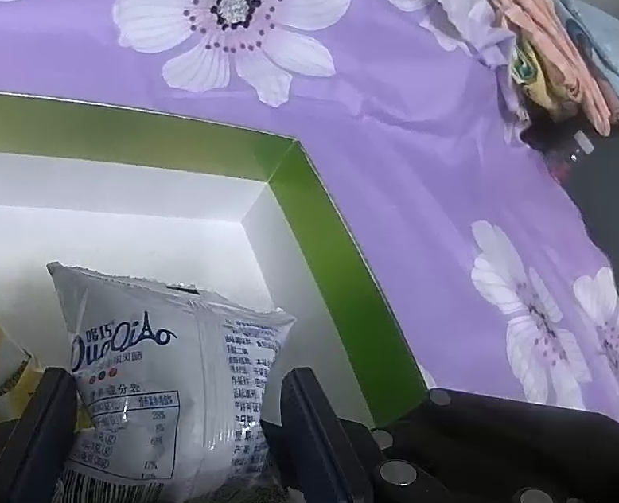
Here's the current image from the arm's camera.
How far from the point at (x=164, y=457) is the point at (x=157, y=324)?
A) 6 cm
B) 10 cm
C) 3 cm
C
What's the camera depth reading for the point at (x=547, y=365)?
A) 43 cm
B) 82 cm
A
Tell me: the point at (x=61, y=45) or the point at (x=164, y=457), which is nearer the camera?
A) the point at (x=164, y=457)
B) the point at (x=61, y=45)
A
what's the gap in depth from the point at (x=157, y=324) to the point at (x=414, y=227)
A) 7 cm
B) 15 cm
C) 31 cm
C
